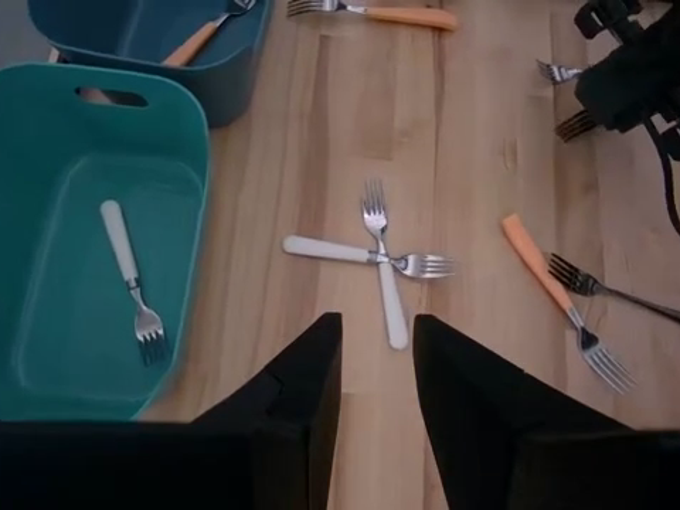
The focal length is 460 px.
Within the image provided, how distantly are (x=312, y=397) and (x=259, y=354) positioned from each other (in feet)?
1.234

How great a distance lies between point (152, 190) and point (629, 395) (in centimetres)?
51.5

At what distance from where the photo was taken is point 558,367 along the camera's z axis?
17.50 inches

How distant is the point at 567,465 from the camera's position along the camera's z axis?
0.155 feet

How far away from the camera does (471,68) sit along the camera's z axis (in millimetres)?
535

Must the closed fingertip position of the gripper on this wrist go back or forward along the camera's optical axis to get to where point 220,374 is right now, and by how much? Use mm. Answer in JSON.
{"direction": "forward", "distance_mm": 310}

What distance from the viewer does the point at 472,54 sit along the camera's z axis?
541mm

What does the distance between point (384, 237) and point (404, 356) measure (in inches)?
4.73

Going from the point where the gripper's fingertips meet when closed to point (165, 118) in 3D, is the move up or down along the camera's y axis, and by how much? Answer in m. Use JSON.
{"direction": "up", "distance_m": 0.142}

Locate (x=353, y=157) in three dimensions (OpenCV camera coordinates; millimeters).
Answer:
(14, -103, 491)

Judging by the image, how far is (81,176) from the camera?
0.459 meters

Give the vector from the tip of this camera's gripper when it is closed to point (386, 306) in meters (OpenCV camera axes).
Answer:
(0.033, 0.030, 0.334)

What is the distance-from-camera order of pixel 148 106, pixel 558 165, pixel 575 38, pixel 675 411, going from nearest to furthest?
1. pixel 148 106
2. pixel 675 411
3. pixel 558 165
4. pixel 575 38

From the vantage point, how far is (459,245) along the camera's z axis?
0.472 meters

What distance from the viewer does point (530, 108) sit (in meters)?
0.526

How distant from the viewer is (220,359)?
42.4 cm

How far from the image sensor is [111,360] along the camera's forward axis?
41.3cm

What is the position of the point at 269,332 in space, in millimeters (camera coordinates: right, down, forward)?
(-66, 73, 434)

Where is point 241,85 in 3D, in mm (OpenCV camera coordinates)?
(-95, -163, 442)

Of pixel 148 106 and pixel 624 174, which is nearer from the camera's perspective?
pixel 148 106

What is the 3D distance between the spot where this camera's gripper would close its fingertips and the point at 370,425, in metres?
0.337

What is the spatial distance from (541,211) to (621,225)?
0.295 feet

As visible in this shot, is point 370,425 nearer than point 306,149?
Yes

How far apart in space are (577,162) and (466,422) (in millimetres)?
519

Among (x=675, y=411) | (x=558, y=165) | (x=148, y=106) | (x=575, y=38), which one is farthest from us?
(x=575, y=38)

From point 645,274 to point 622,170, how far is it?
0.120 metres

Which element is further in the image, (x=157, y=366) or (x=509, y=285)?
(x=509, y=285)
